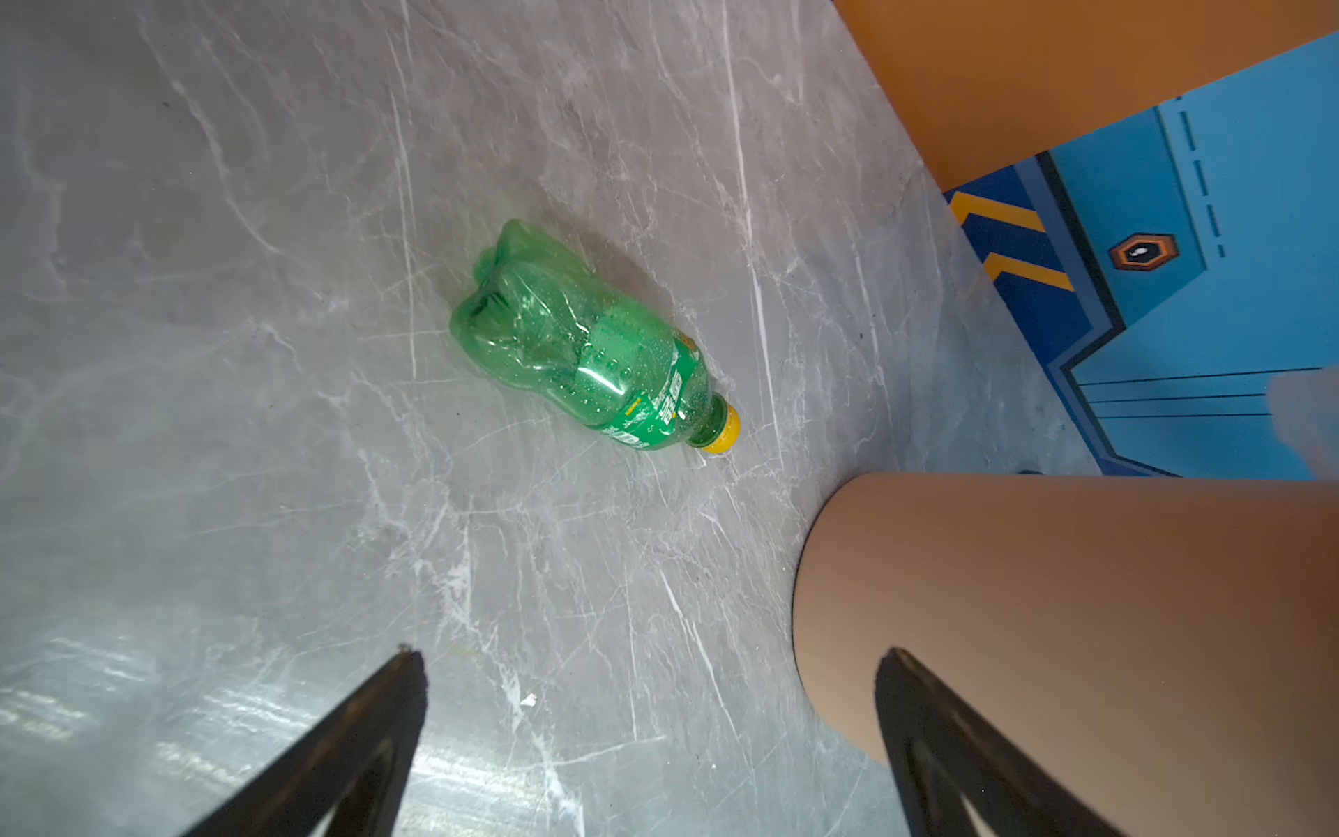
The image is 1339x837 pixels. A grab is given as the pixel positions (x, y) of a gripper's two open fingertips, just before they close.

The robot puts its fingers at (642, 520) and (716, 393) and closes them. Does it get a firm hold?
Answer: No

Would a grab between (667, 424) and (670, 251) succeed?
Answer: No

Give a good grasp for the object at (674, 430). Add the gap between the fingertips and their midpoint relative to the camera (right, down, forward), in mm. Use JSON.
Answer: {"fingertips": [[545, 433], [641, 296]], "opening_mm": 81, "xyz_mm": [-27, -22, 223]}

